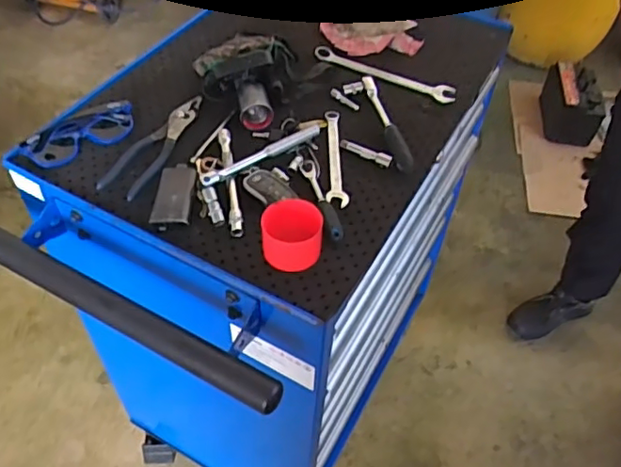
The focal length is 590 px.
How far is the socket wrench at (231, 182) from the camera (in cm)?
72.4
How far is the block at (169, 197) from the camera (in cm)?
70.2
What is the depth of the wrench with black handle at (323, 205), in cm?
70.5
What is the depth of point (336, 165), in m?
0.768
